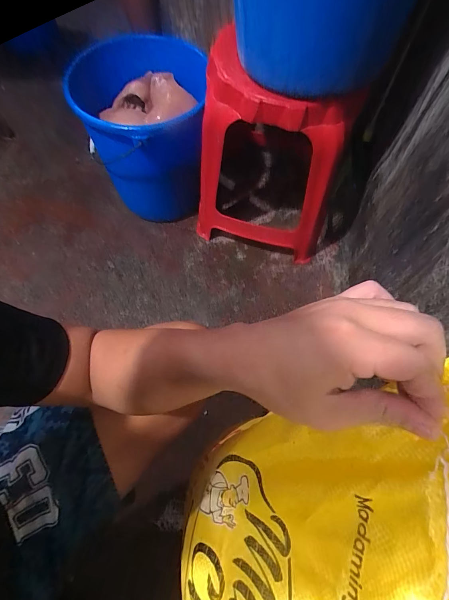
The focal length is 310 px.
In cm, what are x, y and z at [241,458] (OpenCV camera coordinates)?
(1.7, 15.7, 31.1)

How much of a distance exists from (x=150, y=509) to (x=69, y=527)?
0.922 feet

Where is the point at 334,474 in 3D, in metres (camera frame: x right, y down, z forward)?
(0.083, 0.131, 0.234)

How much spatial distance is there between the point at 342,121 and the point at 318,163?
9.2cm

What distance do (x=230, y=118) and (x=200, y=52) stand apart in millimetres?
264

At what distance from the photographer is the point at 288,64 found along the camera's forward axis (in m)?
0.636

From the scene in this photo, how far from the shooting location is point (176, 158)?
0.667 meters

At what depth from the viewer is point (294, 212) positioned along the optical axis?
3.318 ft

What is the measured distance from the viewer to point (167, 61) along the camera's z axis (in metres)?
0.760

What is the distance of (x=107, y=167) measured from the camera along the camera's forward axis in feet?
2.640

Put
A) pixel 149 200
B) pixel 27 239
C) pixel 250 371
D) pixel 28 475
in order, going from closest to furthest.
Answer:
pixel 250 371 → pixel 28 475 → pixel 149 200 → pixel 27 239

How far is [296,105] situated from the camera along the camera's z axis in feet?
1.819

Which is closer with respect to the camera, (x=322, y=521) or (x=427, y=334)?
(x=427, y=334)

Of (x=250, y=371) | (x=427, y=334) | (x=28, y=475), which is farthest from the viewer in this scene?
(x=28, y=475)

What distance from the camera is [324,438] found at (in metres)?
0.251

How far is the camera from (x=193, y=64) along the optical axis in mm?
740

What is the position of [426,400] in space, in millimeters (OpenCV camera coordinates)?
(108, 54, 167)

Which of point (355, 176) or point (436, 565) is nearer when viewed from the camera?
point (436, 565)

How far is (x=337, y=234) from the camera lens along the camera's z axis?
944 millimetres

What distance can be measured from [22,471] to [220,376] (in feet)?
1.100

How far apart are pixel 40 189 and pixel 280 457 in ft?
3.628

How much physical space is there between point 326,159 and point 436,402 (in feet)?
1.983

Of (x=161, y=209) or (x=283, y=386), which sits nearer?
(x=283, y=386)
